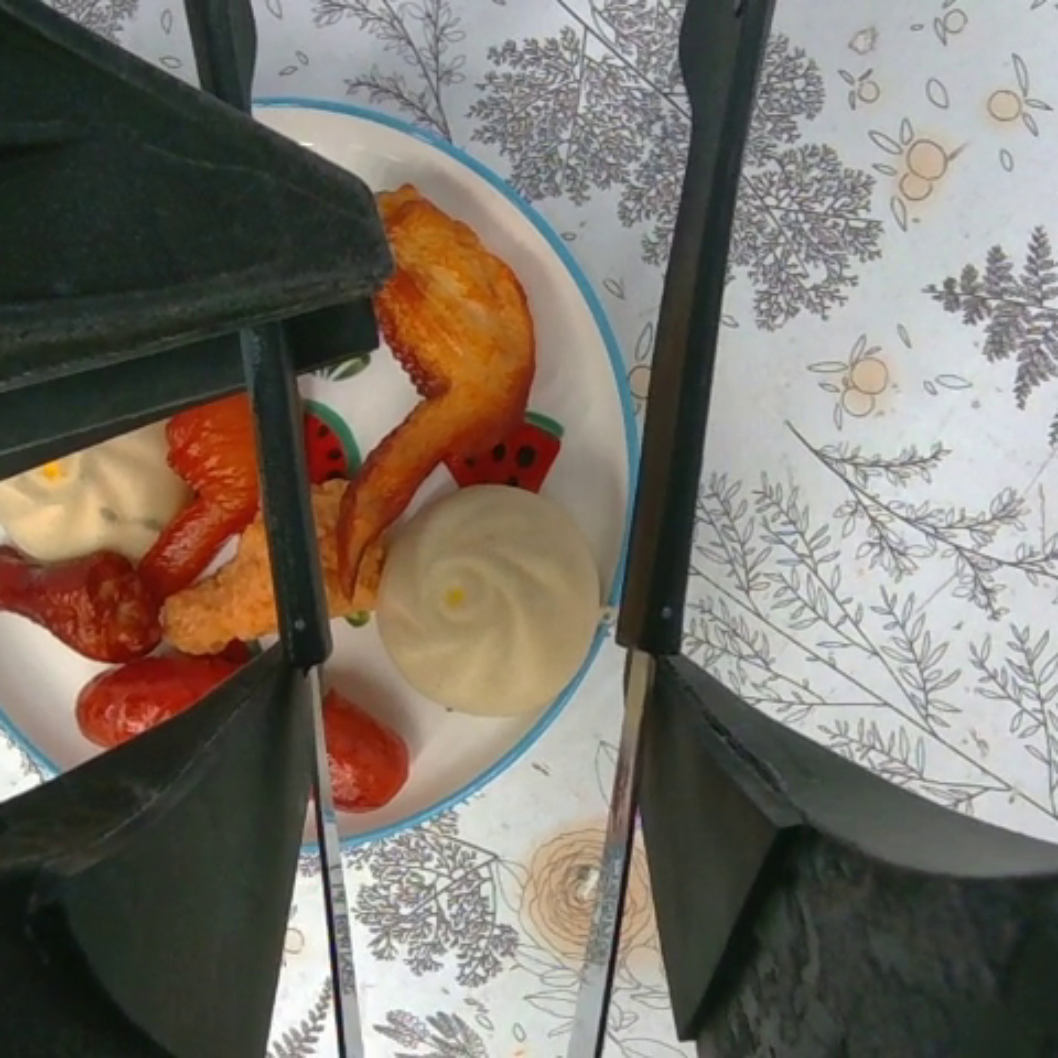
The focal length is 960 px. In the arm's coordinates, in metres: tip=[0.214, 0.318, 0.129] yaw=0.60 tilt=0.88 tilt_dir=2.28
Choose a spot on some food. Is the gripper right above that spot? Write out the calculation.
Food: pixel (490, 605)
Spot straight below the gripper: (517, 617)
Offset right in the picture ~ -0.006 m
Offset up in the picture ~ 0.003 m
Picture right, in the arm's axes = (cos(yaw), sin(yaw)) = (cos(0.60), sin(0.60)) = (0.825, 0.565)
Picture up, in the arm's axes = (-sin(yaw), cos(yaw)) = (-0.565, 0.825)
Move = offset right * picture right + offset up * picture up = -0.006 * (0.825, 0.565) + 0.003 * (-0.565, 0.825) = (-0.007, -0.001) m
Target = tip + move = (0.214, 0.318) + (-0.007, -0.001) = (0.207, 0.317) m
Distance to move = sqrt((-0.007)**2 + (-0.001)**2) = 0.007 m
Lined up (within 0.02 m)? 0.007 < 0.02, so yes
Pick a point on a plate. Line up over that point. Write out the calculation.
Plate: pixel (29, 673)
Spot straight below the gripper: (517, 617)
Offset right in the picture ~ -0.143 m
Offset up in the picture ~ -0.020 m
Picture right, in the arm's axes = (cos(yaw), sin(yaw)) = (cos(0.60), sin(0.60)) = (0.825, 0.565)
Picture up, in the arm's axes = (-sin(yaw), cos(yaw)) = (-0.565, 0.825)
Move = offset right * picture right + offset up * picture up = -0.143 * (0.825, 0.565) + (-0.020) * (-0.565, 0.825) = (-0.107, -0.097) m
Target = tip + move = (0.214, 0.318) + (-0.107, -0.097) = (0.107, 0.221) m
Distance to move = sqrt((-0.107)**2 + (-0.097)**2) = 0.144 m
Lined up to begin with (within 0.02 m)? 0.144 >= 0.02, so no
